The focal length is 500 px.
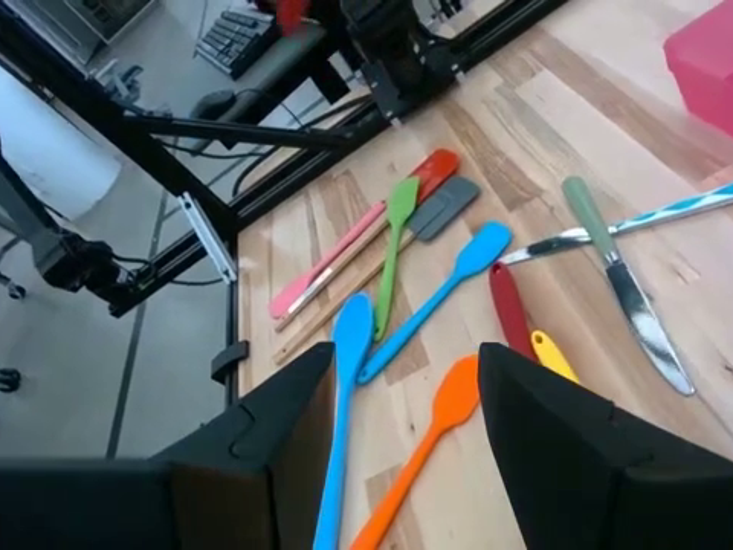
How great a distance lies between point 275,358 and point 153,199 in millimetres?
3430

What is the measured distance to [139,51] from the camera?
4779mm

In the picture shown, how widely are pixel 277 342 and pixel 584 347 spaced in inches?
13.63

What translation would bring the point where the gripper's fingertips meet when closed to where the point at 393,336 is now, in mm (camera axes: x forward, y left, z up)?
(376, -16, -42)

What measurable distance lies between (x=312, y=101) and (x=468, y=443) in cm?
73.1

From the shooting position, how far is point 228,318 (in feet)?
2.23

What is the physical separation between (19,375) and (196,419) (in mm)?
1957

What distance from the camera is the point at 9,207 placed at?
740 millimetres

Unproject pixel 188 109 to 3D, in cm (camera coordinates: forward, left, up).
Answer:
(110.0, 39.9, 37.1)

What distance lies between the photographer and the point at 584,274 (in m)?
0.42

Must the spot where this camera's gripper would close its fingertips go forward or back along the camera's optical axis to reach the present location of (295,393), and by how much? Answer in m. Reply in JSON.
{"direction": "back", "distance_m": 0.032}

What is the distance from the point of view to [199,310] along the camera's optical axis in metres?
2.45

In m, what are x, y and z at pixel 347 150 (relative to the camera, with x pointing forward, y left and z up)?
(0.745, 0.029, 0.187)

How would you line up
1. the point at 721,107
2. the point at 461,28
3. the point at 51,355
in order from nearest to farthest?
the point at 721,107, the point at 461,28, the point at 51,355

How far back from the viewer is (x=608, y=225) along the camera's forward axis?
43.0 cm

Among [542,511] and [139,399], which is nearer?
[542,511]

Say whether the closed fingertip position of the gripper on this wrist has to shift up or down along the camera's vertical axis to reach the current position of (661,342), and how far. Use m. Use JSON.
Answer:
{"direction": "down", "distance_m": 0.029}

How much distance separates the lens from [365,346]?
48.9cm

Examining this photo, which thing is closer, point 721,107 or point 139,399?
point 721,107

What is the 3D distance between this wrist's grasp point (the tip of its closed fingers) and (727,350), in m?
0.32

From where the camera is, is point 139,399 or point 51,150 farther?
point 51,150

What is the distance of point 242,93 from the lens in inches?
38.38

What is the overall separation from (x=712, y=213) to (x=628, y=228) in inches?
2.32

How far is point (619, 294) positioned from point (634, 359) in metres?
0.06

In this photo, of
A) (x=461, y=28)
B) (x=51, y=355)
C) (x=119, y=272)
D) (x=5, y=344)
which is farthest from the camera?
(x=5, y=344)

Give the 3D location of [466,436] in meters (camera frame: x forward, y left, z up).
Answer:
(0.392, -0.079, -0.128)

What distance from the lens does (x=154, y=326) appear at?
2.61 m
